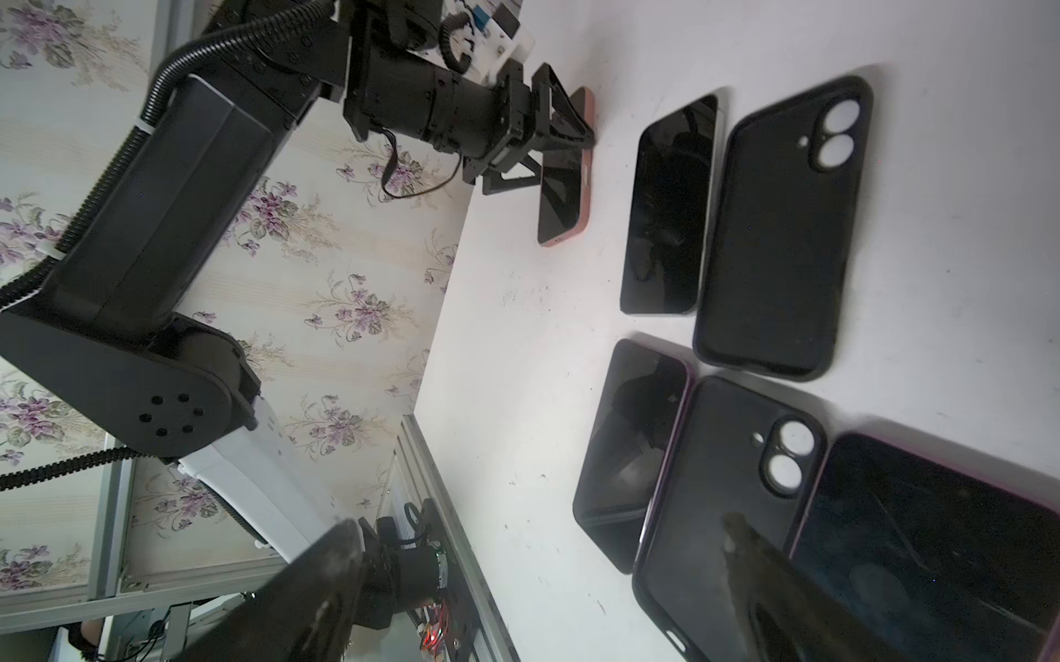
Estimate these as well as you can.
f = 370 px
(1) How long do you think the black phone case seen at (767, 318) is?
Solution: Approx. 154 mm.
